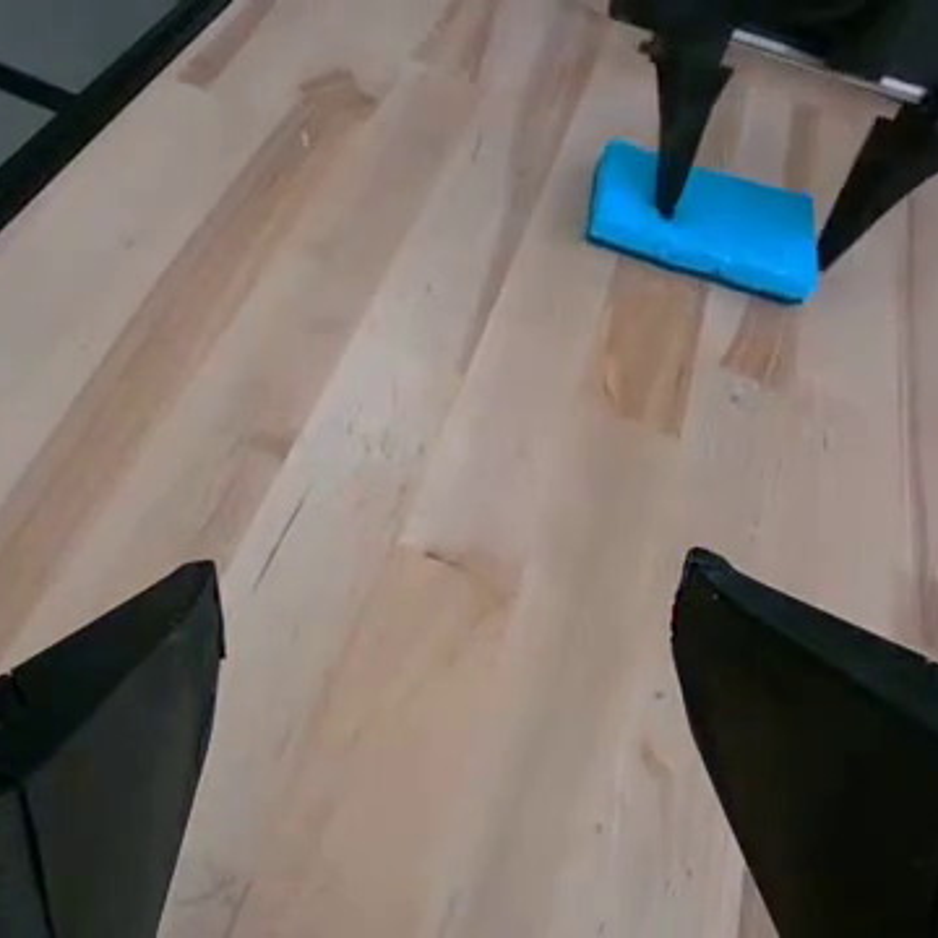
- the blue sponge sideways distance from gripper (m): right by 0.149
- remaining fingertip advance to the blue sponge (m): 0.298
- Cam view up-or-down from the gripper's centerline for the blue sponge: up
